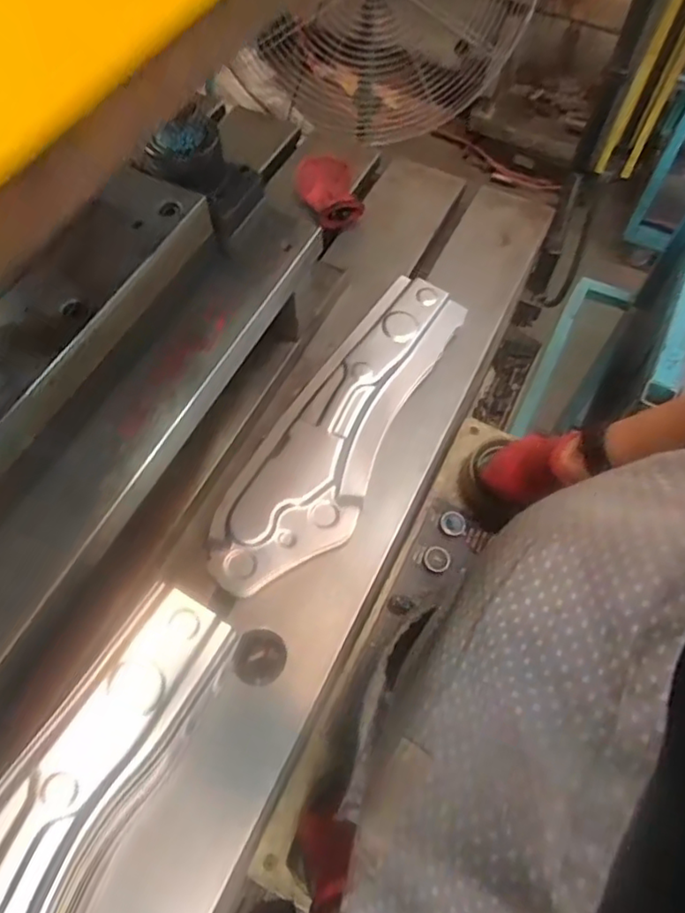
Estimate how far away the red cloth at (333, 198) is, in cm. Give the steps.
Edges: (328, 154), (328, 231)
Physical span: about 10.6 cm
Span in pixels = 231 - 154 = 77 px
Focal length: about 600 px
Distance = focal length * physical span / span in pixels = 600 * 10.6 / 77 = 82.6 cm
